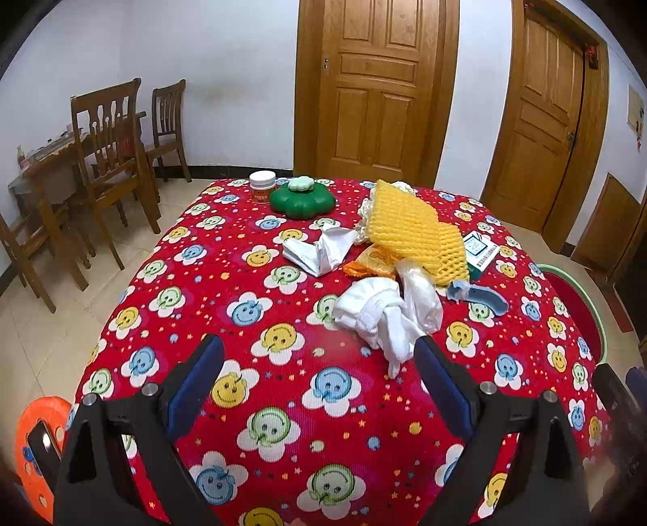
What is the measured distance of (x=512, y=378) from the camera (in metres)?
0.155

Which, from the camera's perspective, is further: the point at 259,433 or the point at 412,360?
the point at 412,360

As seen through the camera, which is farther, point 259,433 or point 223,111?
point 223,111

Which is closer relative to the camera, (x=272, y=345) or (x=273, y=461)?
(x=273, y=461)

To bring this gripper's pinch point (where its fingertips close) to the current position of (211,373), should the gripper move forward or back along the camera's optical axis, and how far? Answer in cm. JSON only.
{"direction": "back", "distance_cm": 4.0}

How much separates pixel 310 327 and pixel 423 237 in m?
0.135

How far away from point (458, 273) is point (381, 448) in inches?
7.29

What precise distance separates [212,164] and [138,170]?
2.816 ft

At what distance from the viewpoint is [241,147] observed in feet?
5.417

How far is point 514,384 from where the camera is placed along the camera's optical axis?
0.150 meters

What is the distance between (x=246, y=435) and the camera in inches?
5.14

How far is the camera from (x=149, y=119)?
1.550 meters

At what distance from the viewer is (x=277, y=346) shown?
18.6 centimetres

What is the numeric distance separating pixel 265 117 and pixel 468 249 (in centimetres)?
166.8

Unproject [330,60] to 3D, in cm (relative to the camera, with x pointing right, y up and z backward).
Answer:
(7.0, 142.0, -127.4)

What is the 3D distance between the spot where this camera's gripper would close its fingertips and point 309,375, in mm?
58

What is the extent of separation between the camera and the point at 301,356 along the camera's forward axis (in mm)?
181

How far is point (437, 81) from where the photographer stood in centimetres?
109.7

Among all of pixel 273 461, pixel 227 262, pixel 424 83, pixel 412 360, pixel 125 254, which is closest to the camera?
pixel 273 461

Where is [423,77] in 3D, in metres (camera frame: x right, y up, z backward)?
(0.678, 1.249, -1.176)

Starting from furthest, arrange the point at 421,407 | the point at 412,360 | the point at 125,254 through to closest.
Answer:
the point at 125,254 → the point at 412,360 → the point at 421,407

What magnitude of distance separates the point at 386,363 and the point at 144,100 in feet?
8.616

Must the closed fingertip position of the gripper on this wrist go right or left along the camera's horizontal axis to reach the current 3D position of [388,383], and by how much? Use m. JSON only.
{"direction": "right", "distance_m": 0.050}

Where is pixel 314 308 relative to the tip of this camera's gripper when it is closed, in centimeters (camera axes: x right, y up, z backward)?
(-0.5, -0.1, -8.8)

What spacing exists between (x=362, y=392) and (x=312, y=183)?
285 mm

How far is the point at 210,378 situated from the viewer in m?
0.089

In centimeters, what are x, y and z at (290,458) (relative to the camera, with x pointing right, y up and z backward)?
(-1.9, -11.9, -12.1)
